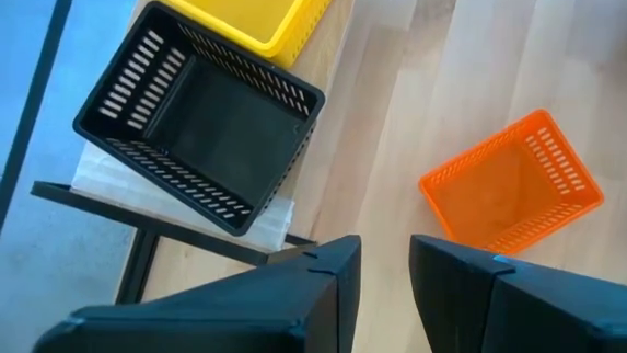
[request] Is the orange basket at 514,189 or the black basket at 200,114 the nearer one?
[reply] the black basket
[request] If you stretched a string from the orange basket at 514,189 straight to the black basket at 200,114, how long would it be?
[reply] 34.3 cm
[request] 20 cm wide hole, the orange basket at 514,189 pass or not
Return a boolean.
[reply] true
